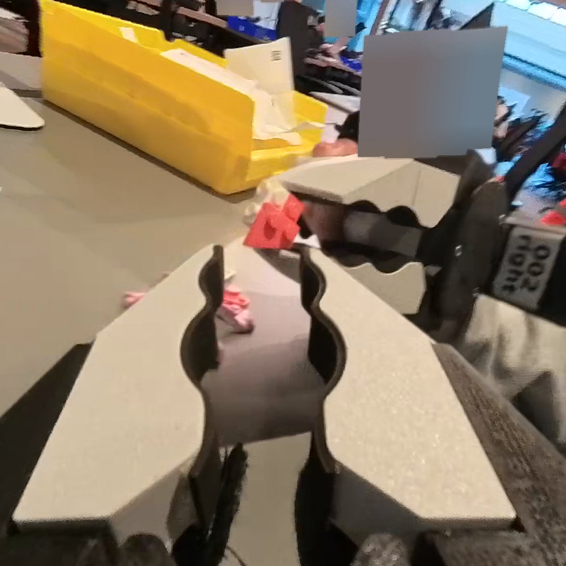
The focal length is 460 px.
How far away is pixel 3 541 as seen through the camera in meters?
0.058

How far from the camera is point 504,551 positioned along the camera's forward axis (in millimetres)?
60

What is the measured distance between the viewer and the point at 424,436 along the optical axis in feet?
0.248

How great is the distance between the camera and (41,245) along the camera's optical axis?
0.923 ft

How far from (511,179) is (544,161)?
0.127m

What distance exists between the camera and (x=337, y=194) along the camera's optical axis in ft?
0.535

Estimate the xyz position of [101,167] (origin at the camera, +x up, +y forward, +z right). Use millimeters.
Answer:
(106, 426, -168)

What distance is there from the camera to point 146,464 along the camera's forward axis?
6.9 cm

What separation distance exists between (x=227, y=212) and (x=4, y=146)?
0.641 feet

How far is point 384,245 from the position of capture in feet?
0.748

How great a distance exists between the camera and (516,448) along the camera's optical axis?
7.4 cm

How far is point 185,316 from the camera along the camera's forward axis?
0.102 metres

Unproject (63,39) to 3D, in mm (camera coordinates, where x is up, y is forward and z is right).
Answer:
(264, 508, -240)

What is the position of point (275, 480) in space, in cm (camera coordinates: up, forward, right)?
(-8.6, 19.7, -0.3)
